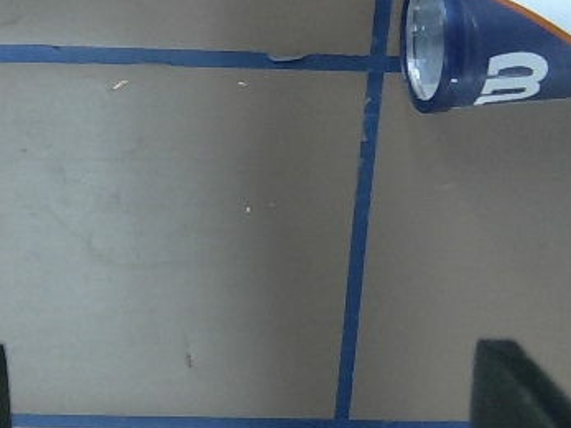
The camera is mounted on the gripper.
the can near (520, 32) target offset from the fingertips	right: 0.146 meters, up: 0.059 meters and forward: 0.234 meters
